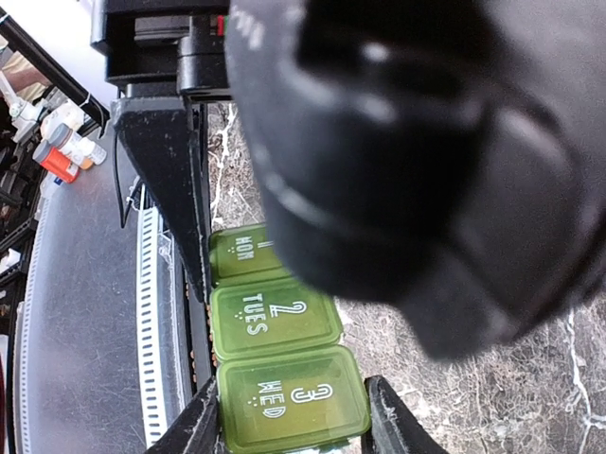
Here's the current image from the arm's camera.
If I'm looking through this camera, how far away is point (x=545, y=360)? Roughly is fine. 0.21m
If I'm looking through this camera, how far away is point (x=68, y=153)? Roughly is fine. 0.54m
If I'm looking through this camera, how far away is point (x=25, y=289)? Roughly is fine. 0.53m
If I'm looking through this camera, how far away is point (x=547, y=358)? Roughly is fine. 0.21m
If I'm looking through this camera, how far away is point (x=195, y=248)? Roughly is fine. 0.10m
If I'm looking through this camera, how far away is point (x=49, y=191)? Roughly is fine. 0.63m
